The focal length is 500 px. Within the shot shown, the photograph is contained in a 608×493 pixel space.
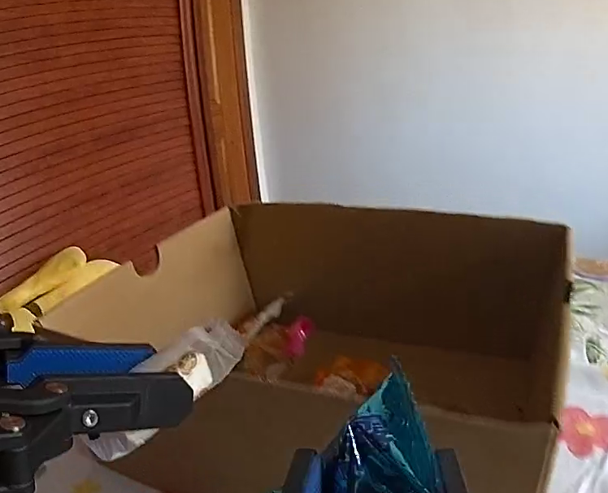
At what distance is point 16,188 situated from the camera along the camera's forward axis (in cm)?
79.8

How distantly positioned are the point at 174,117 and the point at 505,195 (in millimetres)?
1237

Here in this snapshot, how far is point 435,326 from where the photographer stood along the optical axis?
38.1cm

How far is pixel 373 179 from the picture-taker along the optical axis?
203.2 cm

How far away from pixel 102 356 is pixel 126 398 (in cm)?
4.4

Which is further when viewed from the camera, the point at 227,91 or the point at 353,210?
the point at 227,91

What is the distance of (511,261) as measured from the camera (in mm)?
333

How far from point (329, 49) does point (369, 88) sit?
0.234 m

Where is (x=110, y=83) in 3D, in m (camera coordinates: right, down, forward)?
(-0.413, -0.358, 0.976)

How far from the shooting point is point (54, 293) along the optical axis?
752 mm

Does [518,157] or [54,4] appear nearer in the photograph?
[54,4]

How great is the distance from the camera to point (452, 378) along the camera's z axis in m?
0.348

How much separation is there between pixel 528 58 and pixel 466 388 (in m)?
1.578

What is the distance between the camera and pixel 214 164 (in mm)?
1284

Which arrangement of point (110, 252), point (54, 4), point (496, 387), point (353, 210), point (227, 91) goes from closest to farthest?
1. point (496, 387)
2. point (353, 210)
3. point (54, 4)
4. point (110, 252)
5. point (227, 91)

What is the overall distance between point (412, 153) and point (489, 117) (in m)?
0.338

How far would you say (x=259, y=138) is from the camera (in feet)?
7.317

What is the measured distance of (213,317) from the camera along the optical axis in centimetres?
41.3

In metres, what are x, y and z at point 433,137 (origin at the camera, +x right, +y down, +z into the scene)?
(0.477, -0.426, 1.839)

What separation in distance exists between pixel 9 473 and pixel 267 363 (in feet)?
0.863

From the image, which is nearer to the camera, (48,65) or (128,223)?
(48,65)

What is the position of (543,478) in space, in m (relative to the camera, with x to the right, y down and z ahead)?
(0.082, 0.078, 0.145)

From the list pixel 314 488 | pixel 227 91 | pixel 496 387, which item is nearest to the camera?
pixel 314 488
